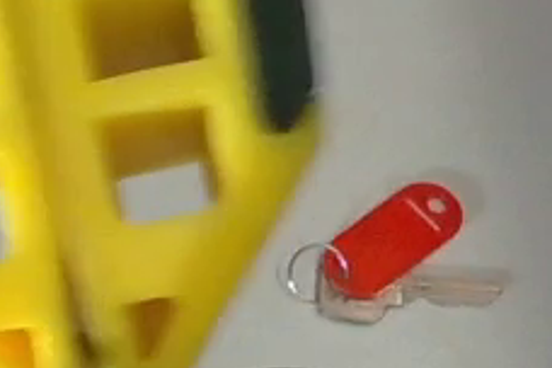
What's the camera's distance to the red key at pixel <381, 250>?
287 mm
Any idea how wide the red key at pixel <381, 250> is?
20 mm
